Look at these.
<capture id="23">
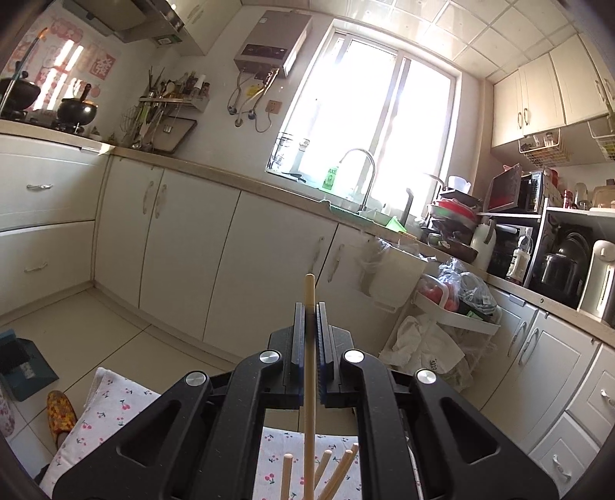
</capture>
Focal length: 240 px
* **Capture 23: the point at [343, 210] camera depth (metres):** 0.8
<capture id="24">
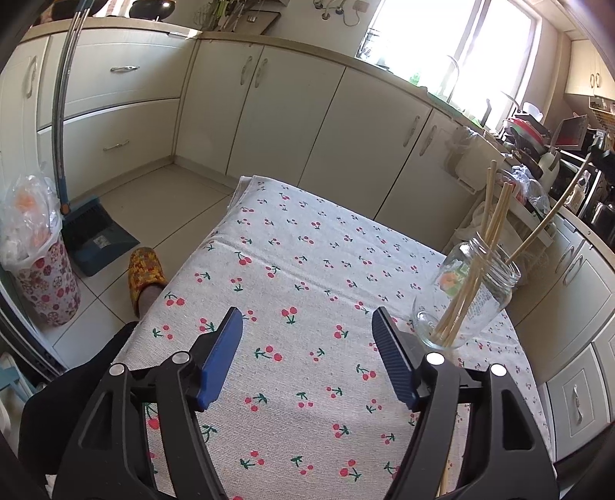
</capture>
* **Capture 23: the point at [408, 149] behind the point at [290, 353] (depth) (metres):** 1.3
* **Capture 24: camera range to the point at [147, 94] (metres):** 0.7
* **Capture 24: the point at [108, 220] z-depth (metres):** 0.5
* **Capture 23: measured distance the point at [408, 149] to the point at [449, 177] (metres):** 0.3
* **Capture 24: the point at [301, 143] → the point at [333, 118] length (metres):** 0.2
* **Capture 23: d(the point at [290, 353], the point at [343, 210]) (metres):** 0.8
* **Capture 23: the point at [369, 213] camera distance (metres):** 1.3
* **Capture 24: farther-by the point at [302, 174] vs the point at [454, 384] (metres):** 1.0
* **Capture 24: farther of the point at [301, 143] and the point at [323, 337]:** point at [301, 143]
